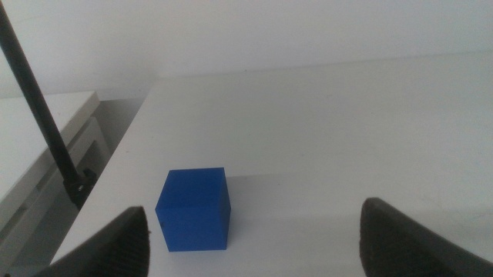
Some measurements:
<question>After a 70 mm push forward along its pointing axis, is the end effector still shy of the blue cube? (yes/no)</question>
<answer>Yes</answer>
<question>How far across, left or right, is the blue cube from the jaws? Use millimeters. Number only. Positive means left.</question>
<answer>42</answer>
